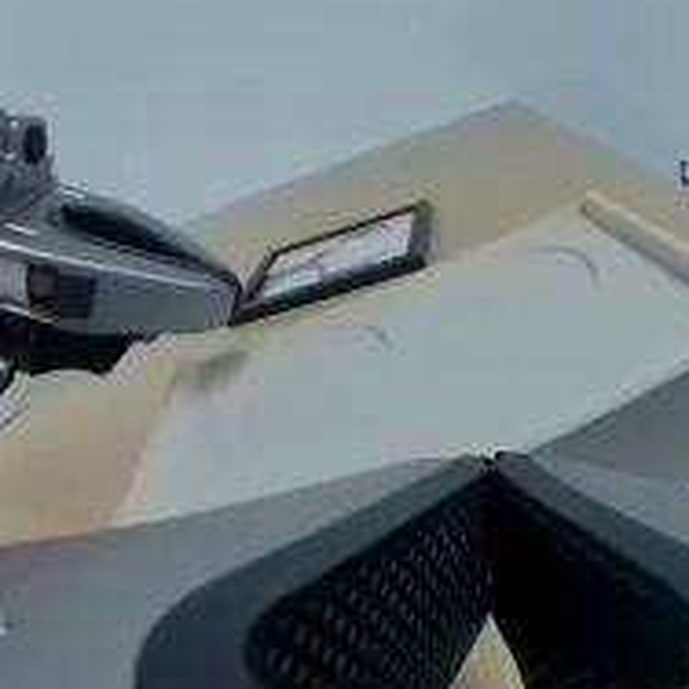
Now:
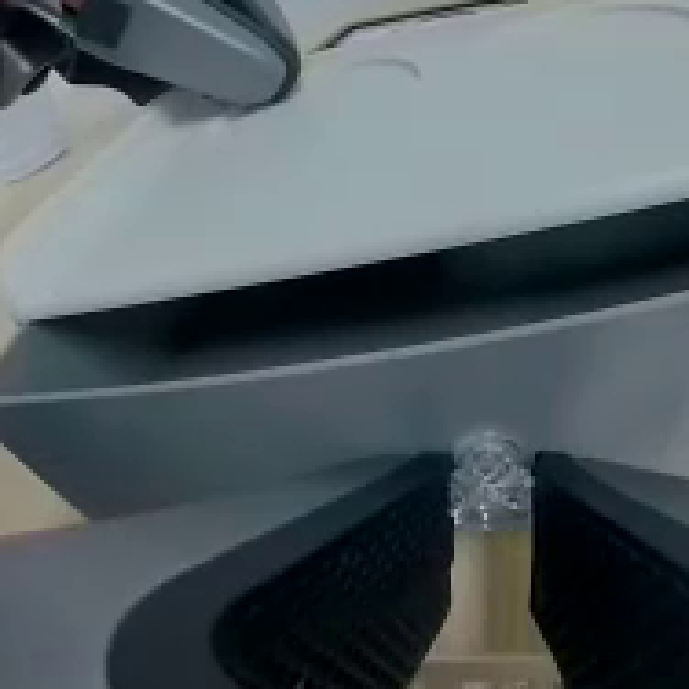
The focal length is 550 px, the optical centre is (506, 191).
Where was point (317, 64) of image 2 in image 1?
[297, 333]
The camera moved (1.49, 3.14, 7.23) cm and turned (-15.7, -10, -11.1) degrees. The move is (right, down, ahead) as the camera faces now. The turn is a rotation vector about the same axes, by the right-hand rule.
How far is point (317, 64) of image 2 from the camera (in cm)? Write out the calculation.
In image 1: (297, 333)
Lens distortion: too large to triangulate
Depth ~ 21.7 cm
